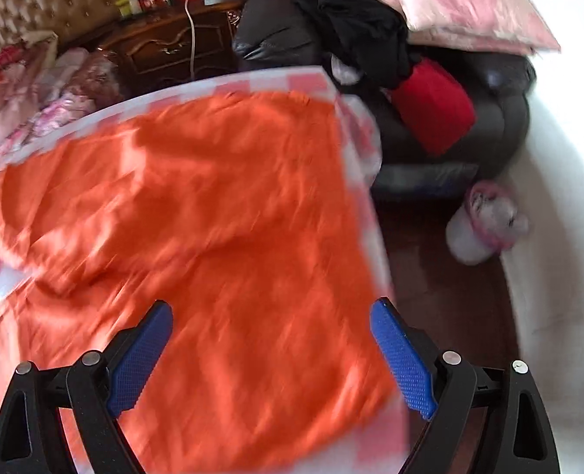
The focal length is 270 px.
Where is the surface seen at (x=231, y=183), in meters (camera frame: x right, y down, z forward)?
(-0.063, -0.057, 0.273)

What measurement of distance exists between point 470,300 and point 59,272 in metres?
1.127

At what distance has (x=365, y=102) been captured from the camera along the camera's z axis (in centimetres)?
54.3

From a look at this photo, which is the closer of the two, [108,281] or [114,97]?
[108,281]

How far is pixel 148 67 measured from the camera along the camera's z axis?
787 millimetres

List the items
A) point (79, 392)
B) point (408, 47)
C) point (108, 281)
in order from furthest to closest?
point (408, 47), point (108, 281), point (79, 392)

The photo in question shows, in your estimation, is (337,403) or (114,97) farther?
(114,97)

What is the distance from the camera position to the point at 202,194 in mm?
267

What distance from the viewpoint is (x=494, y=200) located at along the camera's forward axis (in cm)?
70.7

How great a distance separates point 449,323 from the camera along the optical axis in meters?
0.795

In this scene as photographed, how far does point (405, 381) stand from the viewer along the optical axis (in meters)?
0.080

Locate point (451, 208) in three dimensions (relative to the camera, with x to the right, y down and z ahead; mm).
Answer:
(653, -111, 959)

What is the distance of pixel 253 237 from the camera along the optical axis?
24.7cm

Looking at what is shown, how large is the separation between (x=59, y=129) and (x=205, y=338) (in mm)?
569

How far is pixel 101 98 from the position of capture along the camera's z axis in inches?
28.82

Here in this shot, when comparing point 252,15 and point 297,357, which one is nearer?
point 297,357

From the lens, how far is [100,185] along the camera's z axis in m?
0.291

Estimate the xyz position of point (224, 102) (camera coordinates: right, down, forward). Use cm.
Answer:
(-9.0, -18.3, 32.5)

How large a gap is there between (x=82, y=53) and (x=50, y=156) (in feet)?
3.424

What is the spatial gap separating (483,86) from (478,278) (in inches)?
26.94

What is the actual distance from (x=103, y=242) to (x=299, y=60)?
52.4 cm

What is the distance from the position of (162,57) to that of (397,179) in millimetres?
952

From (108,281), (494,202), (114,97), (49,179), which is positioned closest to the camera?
(108,281)
